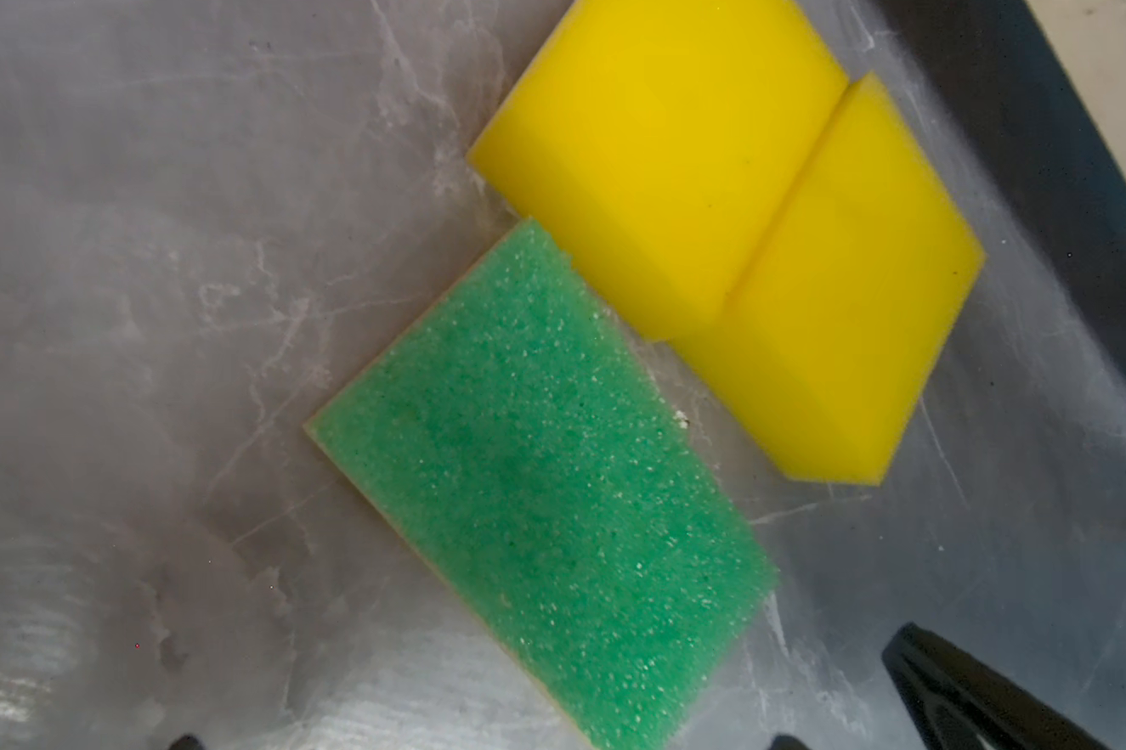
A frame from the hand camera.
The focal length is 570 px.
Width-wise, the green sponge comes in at 2.7 inches.
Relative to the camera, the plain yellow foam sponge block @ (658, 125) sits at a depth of 5.4 inches.
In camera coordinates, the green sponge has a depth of 5.0 inches.
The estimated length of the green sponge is 4.5 inches.
